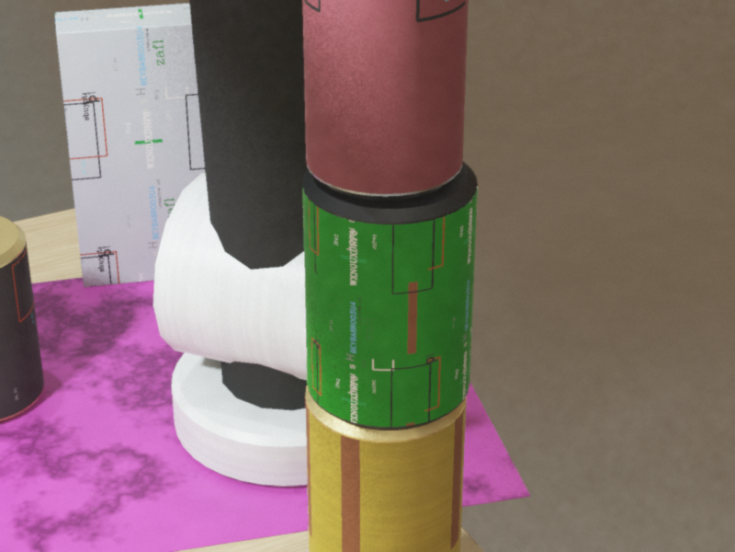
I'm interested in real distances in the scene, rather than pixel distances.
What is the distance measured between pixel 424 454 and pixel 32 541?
0.858ft

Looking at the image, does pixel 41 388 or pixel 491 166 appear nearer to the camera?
pixel 41 388

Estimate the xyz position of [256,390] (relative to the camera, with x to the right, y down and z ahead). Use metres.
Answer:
(-0.063, 0.065, 0.881)

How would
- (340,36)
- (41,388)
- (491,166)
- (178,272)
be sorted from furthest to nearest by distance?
(491,166) → (41,388) → (178,272) → (340,36)

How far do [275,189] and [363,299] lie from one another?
17.7 cm

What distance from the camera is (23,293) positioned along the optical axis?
90.8 centimetres

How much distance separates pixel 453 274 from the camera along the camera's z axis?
65.0cm

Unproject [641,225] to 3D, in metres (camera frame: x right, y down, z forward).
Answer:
(0.455, -0.083, 2.576)

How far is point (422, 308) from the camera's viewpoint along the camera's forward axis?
2.127 ft

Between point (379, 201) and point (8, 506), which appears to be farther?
point (8, 506)

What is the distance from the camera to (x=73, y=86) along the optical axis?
99.4cm

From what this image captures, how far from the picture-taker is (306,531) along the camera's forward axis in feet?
2.780

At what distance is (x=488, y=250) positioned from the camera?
8.214 ft

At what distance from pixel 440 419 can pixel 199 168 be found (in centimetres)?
40.2

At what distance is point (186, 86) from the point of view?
3.313 feet

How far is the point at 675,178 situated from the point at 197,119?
182.7cm

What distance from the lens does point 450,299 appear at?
65.5 centimetres
